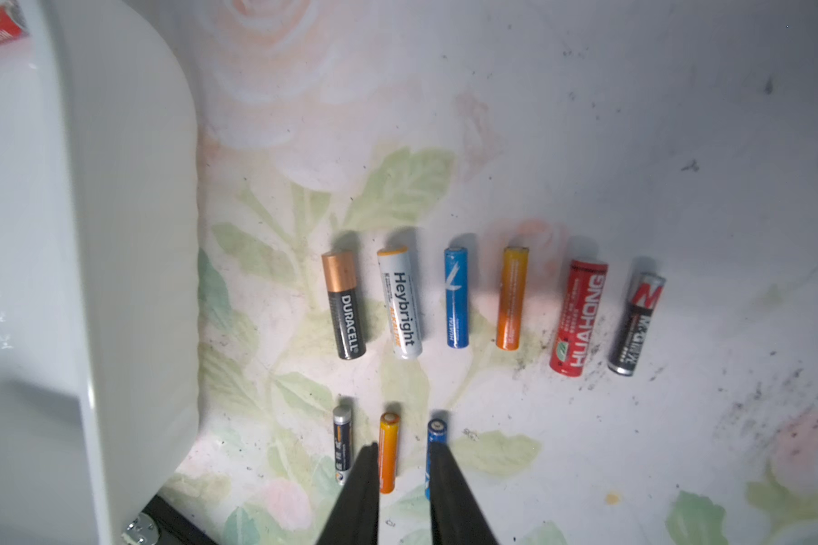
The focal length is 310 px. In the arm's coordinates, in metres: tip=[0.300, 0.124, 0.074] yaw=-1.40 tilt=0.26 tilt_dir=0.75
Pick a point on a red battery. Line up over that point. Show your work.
Red battery: at (587, 275)
Spot straight below the gripper: (413, 354)
Gap right in the picture ~ 0.071 m
Gap up in the picture ~ 0.043 m
Picture right, in the arm's axes = (cos(yaw), sin(yaw)) = (cos(-1.40), sin(-1.40)) = (0.170, -0.985)
Picture up, in the arm's axes = (-sin(yaw), cos(yaw)) = (0.985, 0.170)
Move = gap right * picture right + gap up * picture up = 0.071 * (0.170, -0.985) + 0.043 * (0.985, 0.170) = (0.054, -0.063) m
Target = tip + move = (0.300, 0.124) + (0.054, -0.063) = (0.354, 0.061) m
Distance to move = sqrt(0.054**2 + (-0.063)**2) = 0.083 m
Lined up already (within 0.02 m)? 0.083 >= 0.02, so no
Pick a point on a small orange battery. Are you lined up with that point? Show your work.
Small orange battery: at (515, 267)
Spot straight below the gripper: (413, 354)
Gap right in the picture ~ 0.043 m
Gap up in the picture ~ 0.045 m
Picture right, in the arm's axes = (cos(yaw), sin(yaw)) = (cos(-1.40), sin(-1.40)) = (0.170, -0.985)
Picture up, in the arm's axes = (-sin(yaw), cos(yaw)) = (0.985, 0.170)
Move = gap right * picture right + gap up * picture up = 0.043 * (0.170, -0.985) + 0.045 * (0.985, 0.170) = (0.052, -0.035) m
Target = tip + move = (0.300, 0.124) + (0.052, -0.035) = (0.352, 0.089) m
Distance to move = sqrt(0.052**2 + (-0.035)**2) = 0.063 m
Lined up (within 0.02 m)? 0.063 >= 0.02, so no
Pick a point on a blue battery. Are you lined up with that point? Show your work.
Blue battery: at (454, 254)
Spot straight below the gripper: (413, 354)
Gap right in the picture ~ 0.018 m
Gap up in the picture ~ 0.050 m
Picture right, in the arm's axes = (cos(yaw), sin(yaw)) = (cos(-1.40), sin(-1.40)) = (0.170, -0.985)
Picture up, in the arm's axes = (-sin(yaw), cos(yaw)) = (0.985, 0.170)
Move = gap right * picture right + gap up * picture up = 0.018 * (0.170, -0.985) + 0.050 * (0.985, 0.170) = (0.052, -0.009) m
Target = tip + move = (0.300, 0.124) + (0.052, -0.009) = (0.352, 0.115) m
Distance to move = sqrt(0.052**2 + (-0.009)**2) = 0.053 m
Lined up (within 0.02 m)? 0.053 >= 0.02, so no
